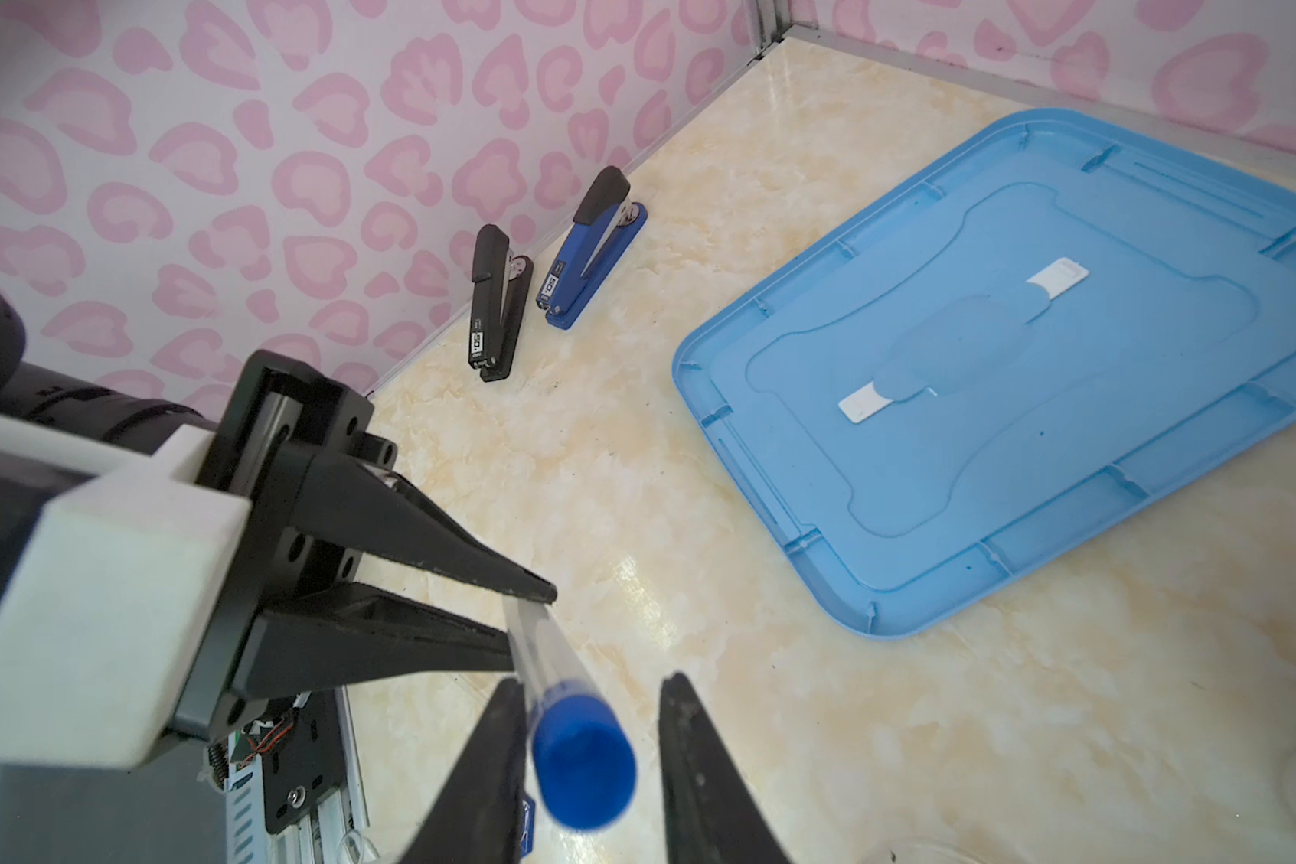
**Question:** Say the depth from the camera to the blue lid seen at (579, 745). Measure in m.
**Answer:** It's 0.080 meters away.

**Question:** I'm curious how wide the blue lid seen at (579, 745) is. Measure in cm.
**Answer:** About 1.5 centimeters, judging by the image.

